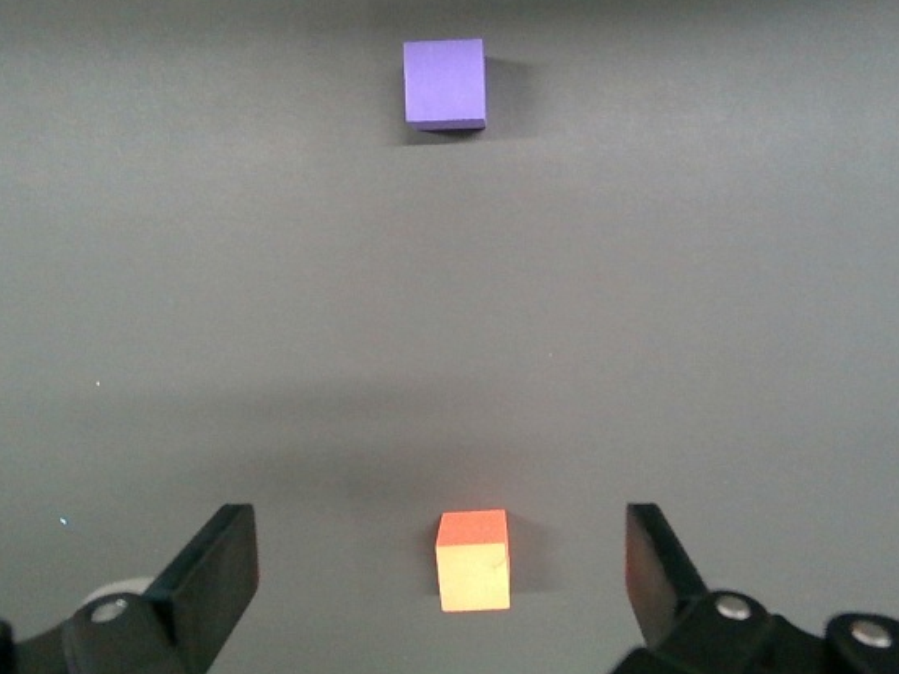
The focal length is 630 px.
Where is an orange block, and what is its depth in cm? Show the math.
Position in the image: (476, 560)
Edge pixels: (470, 510), (476, 611)
Size in pixels = sqrt((476 - 470)^2 + (611 - 510)^2) = 101 px
True size: about 8.6 cm
Depth = focal length * true size / size in pixels = 630 * 8.6 / 101 = 53.6 cm
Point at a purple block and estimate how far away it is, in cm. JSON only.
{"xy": [445, 82], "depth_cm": 48.7}
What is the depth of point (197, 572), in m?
0.12
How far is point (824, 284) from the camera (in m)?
0.55
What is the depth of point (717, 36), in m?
0.52
